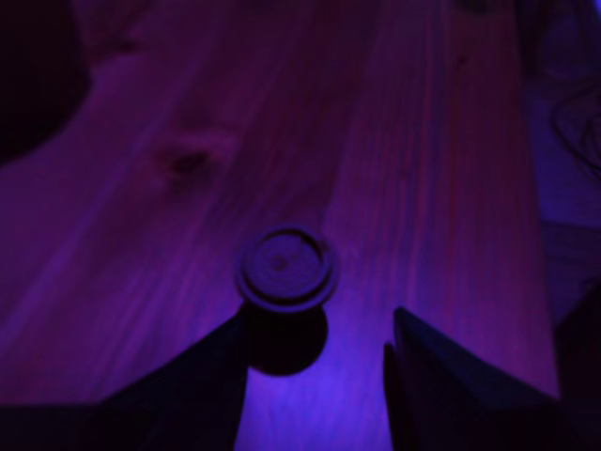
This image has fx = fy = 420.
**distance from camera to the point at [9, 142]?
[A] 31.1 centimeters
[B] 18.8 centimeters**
B

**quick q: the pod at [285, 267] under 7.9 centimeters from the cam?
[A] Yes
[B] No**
B

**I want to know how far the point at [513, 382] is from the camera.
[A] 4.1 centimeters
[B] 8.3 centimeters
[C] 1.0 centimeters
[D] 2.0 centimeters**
B

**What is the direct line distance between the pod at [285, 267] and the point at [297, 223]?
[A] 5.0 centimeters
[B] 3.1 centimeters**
A

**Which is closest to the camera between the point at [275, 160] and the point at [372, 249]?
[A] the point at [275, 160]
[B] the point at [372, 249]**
B

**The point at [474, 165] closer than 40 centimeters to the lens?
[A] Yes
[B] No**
A

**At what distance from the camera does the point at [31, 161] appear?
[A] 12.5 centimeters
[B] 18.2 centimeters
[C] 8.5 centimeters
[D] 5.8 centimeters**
B

